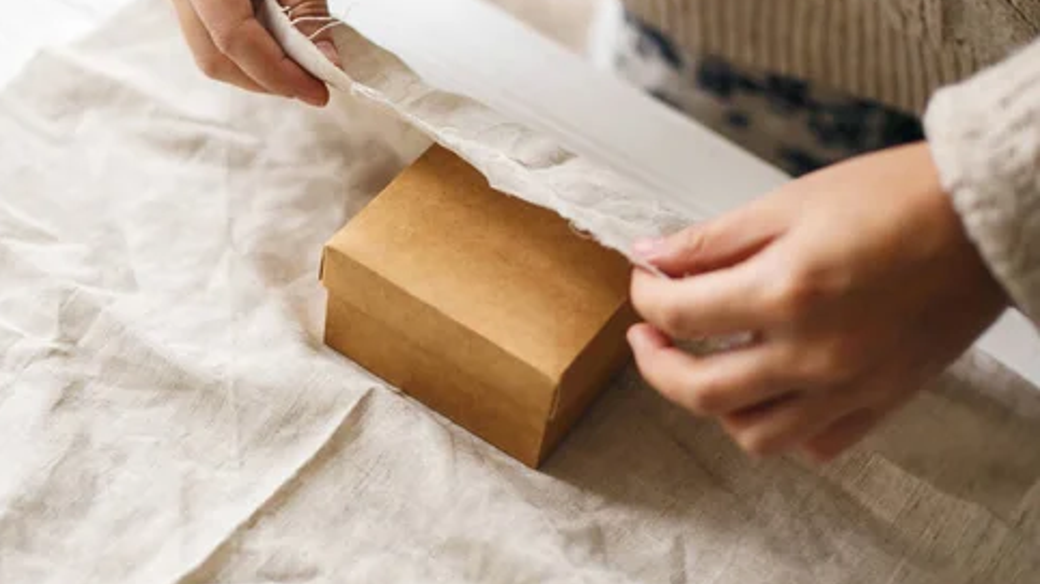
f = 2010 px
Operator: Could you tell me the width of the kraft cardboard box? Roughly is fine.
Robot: Around 81 mm, I'd say.
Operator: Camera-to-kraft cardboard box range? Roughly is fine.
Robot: Around 709 mm.
